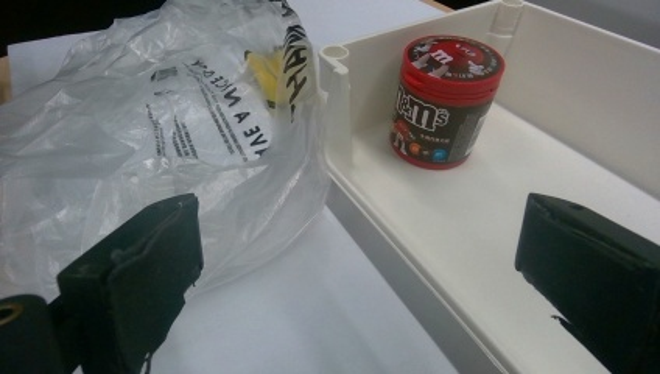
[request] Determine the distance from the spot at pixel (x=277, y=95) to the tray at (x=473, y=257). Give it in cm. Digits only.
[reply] 19.4
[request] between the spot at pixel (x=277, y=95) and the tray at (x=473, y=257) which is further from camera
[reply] spot at pixel (x=277, y=95)
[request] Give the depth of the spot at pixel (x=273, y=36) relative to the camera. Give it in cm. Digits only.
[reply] 34.0
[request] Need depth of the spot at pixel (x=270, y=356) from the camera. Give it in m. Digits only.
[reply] 0.168
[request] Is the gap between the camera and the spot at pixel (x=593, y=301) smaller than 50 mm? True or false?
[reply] False.
